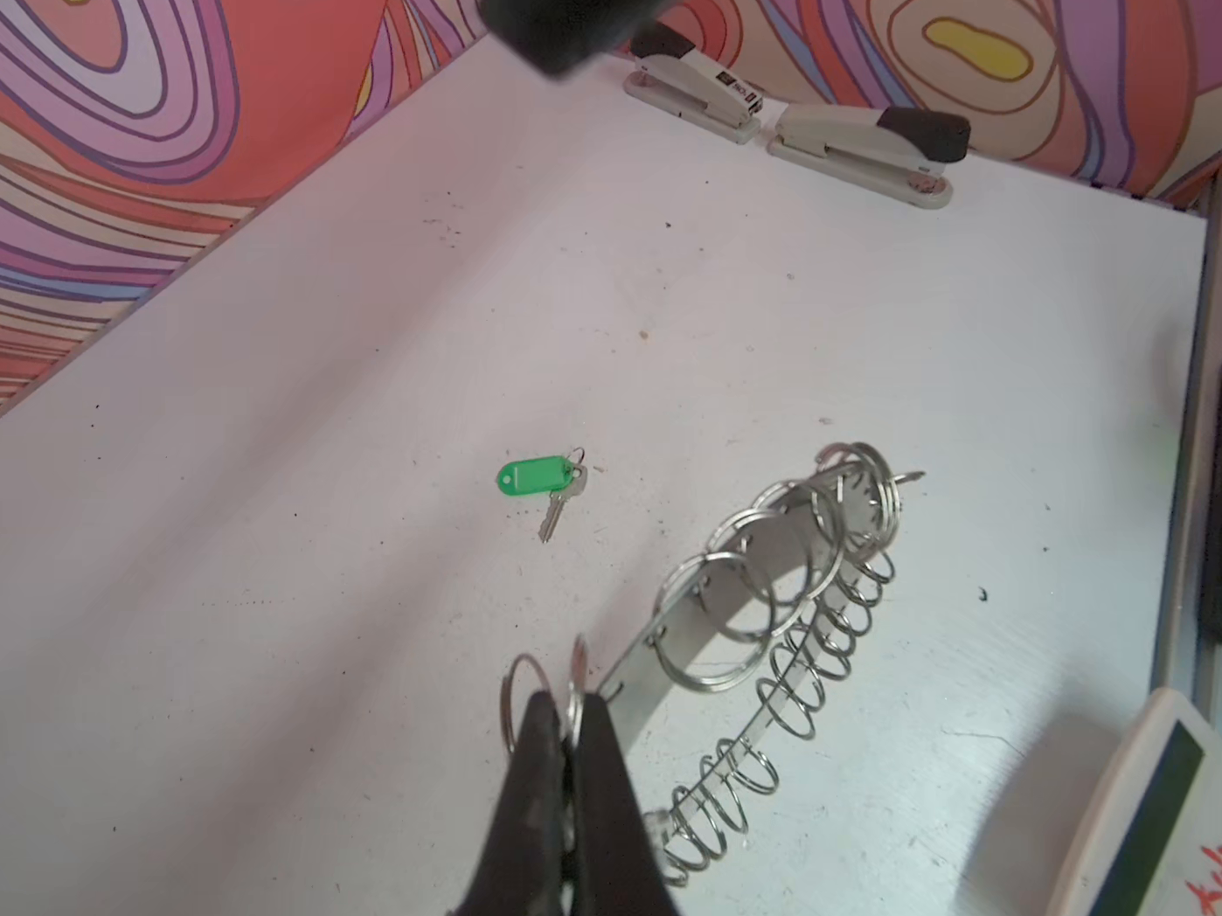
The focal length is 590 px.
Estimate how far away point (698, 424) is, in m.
0.393
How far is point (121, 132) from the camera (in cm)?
48.0
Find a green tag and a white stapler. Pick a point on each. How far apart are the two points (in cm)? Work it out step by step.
Green tag: at (531, 475), depth ≈ 38.2 cm
White stapler: at (886, 151), depth ≈ 48.0 cm
Difference across the image ≈ 37.0 cm
Depth difference = 48.0 − 38.2 = 9.8 cm
Total distance = √(difference across the image² + depth difference²) = √(37.0² + 9.8²) = 38.3 cm
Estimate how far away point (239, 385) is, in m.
0.449
